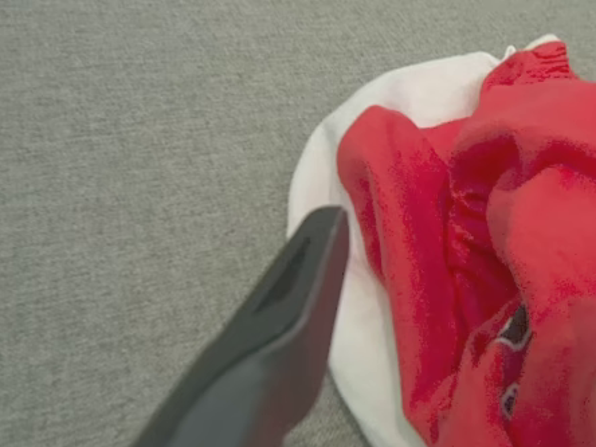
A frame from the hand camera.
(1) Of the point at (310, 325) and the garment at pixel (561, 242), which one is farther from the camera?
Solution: the garment at pixel (561, 242)
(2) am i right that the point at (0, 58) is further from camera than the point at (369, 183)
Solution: yes
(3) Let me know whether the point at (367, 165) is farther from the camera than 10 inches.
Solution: no
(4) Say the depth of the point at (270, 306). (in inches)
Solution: ~3.6 inches
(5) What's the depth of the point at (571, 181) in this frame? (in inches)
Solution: ~5.1 inches
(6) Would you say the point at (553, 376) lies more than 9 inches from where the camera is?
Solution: no
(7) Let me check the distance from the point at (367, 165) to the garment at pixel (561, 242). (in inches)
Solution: ~2.4 inches
